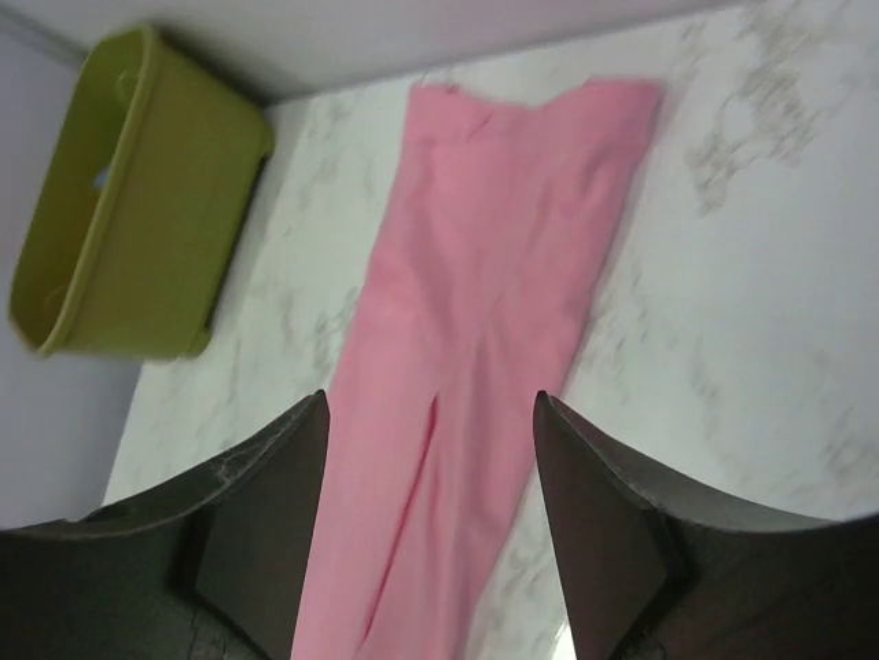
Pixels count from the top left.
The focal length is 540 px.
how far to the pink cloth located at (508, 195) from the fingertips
The gap between the jaw tips and the pink cloth located at (508, 195) is about 0.298 m.
